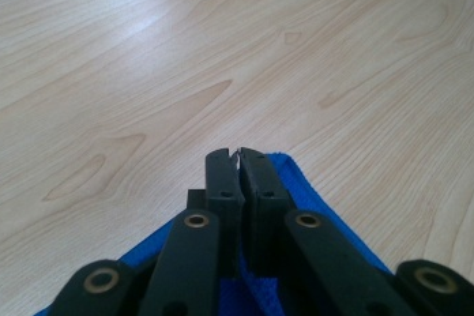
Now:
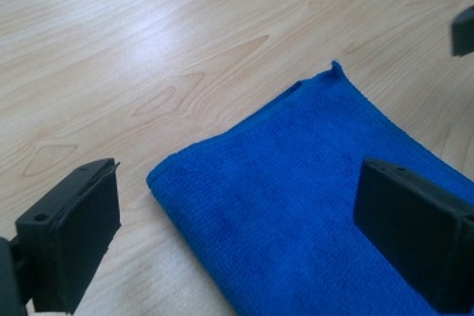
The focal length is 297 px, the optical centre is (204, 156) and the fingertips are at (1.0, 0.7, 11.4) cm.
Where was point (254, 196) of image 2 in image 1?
out of view
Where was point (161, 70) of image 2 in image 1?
[91, 130]
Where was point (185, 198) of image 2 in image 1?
out of view
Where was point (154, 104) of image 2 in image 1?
[74, 182]
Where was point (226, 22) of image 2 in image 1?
[182, 60]
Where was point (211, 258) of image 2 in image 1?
out of view
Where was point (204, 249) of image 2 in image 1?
out of view
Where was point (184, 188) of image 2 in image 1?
out of view
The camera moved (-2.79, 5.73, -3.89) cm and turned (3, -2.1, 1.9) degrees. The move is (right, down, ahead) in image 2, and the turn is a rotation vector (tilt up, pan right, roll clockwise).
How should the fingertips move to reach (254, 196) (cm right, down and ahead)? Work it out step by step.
In image 1: out of view, so can't triangulate
Depth by eye ≈ 15.4 cm
Right of the camera = (x - centre x) * depth / focal length = (254 - 204) * 15.4 / 297 = 2.6 cm
Down from the camera = (y - centre y) * depth / focal length = (196 - 156) * 15.4 / 297 = 2.1 cm
From the fingertips = (right, down, depth) - fingertips = (2.6, 2.1, 15.4) - (1.0, 0.7, 11.4) = (1.6, 1.4, 4.0) cm
Between the fingers? no
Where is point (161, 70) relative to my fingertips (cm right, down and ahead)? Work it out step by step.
In image 1: (91, 130)
Lens distortion: small
Without the rotation = (91, 130) rotated by (-3, 2.1, -1.9) degrees = (103, 149)
Parallax in y = 149 - 70 = 79 px
Pixels from centre = 149 - 156 = -7 px
Depth = (focal length * move down - pixels from centre * move ahead) / parallax = (297 * 5.73 - (-7) * (-3.89)) / 79 = (1701.81 - 27.23) / 79 = 1674.58 / 79 = 21.2 cm
Right of the camera = (x - centre x) * depth / focal length = (161 - 204) * 21.2 / 297 = -3.1 cm
Down from the camera = (y - centre y) * depth / focal length = (70 - 156) * 21.2 / 297 = -6.1 cm
From the fingertips = (right, down, depth) - fingertips = (-3.1, -6.1, 21.2) - (1.0, 0.7, 11.4) = (-4.1, -6.8, 9.8) cm
Between the fingers? no
